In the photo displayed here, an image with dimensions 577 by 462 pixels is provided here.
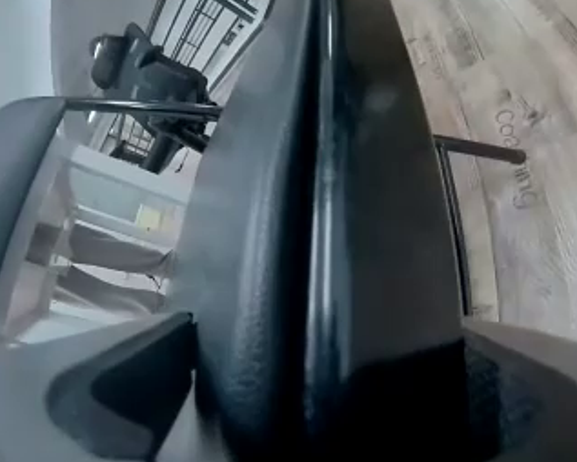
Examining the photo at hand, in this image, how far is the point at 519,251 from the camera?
0.366 metres

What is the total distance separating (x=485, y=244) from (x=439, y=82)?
0.405 metres

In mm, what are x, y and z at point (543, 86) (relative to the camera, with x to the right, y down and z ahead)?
(475, -248, 346)

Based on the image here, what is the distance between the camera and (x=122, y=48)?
1.268m

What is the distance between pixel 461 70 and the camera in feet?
1.640

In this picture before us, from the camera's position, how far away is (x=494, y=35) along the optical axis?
0.432 metres

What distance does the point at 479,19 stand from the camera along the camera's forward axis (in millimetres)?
464

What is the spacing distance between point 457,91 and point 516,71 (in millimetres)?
136

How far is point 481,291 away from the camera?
0.408 meters

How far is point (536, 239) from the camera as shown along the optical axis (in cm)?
34.7

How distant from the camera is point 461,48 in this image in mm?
504

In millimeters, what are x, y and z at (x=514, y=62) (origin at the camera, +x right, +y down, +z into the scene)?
(467, -328, 395)

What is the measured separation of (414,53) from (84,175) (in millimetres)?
965

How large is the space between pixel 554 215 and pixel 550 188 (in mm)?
46

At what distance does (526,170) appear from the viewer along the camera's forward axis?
1.217 ft

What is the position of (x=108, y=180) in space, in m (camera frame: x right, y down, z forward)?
(-0.482, -0.119, 0.654)
